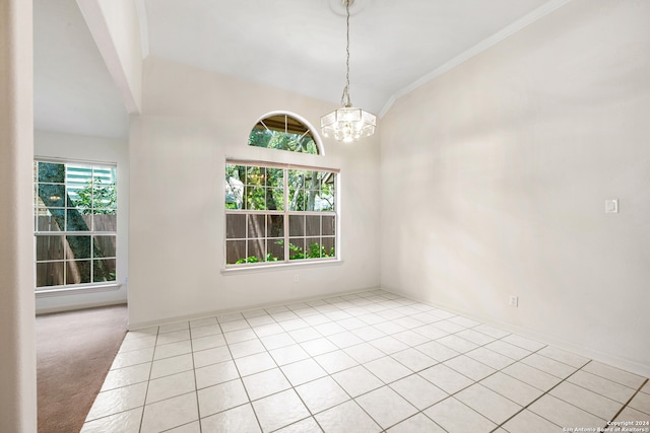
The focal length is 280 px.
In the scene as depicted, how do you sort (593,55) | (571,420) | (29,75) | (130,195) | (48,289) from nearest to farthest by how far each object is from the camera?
1. (29,75)
2. (571,420)
3. (593,55)
4. (130,195)
5. (48,289)

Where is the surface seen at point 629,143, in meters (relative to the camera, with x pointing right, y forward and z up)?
(2.50, 2.28, 0.60)

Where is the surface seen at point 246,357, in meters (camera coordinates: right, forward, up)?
(-0.72, 2.54, -1.29)

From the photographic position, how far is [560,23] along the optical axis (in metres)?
2.66

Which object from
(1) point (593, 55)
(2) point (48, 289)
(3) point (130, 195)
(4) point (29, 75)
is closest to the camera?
(4) point (29, 75)

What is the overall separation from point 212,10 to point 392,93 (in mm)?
2867

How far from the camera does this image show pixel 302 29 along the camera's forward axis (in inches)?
121

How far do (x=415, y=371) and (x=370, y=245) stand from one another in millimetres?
2651

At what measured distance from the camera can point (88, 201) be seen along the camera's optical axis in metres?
4.33

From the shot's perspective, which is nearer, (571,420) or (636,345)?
(571,420)

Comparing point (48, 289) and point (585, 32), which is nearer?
point (585, 32)

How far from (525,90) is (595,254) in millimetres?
1753

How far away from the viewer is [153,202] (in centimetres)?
325

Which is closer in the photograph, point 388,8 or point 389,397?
point 389,397

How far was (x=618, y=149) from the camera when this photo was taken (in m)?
2.33

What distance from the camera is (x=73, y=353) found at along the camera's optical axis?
105 inches

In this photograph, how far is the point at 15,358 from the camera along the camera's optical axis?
837mm

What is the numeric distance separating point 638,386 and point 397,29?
12.5 ft

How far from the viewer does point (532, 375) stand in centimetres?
223

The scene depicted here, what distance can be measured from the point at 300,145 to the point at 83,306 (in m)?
4.02

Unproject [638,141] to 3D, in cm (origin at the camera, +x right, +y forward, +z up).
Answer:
(252, 223, 61)

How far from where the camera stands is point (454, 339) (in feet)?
9.55

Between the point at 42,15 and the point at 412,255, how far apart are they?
4.67 m
